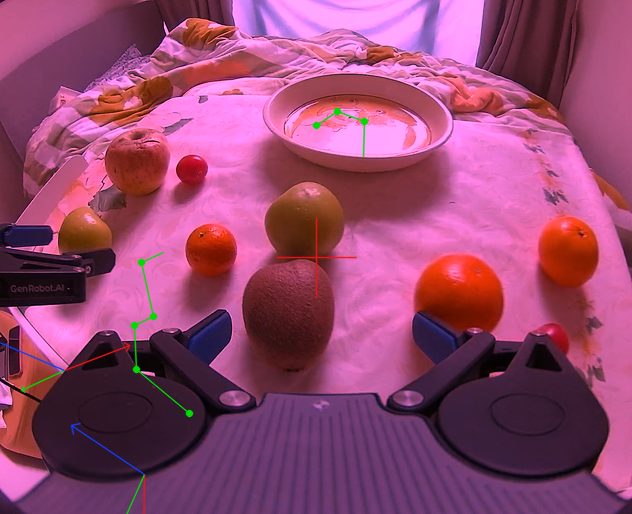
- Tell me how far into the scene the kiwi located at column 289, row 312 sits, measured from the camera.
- 0.140m
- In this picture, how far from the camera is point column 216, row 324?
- 0.113m
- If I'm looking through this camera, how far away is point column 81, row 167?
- 0.273m
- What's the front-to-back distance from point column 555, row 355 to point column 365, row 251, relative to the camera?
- 0.143m
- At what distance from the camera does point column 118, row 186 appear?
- 0.226m
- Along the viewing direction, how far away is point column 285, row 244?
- 0.182m
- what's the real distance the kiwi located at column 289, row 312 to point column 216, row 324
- 0.039m
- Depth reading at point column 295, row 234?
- 0.176m
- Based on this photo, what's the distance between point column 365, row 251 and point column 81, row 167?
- 0.355m
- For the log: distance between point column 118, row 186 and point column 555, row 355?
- 0.319m
